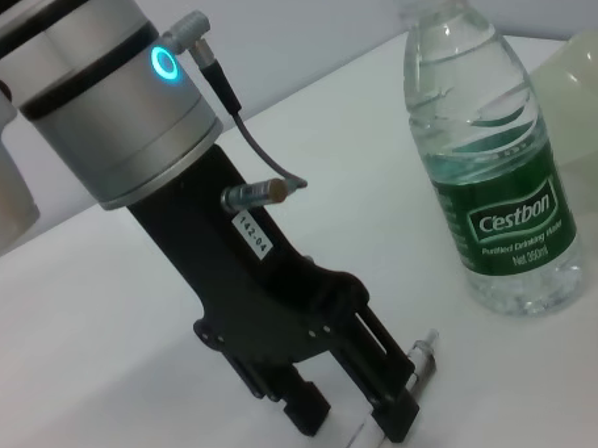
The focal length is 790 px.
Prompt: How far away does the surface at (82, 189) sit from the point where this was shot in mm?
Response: 816 mm.

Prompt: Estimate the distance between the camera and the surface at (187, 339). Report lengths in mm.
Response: 510 mm.

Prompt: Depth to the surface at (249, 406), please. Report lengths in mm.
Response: 422 mm.

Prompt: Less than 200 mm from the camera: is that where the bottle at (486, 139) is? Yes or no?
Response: No.

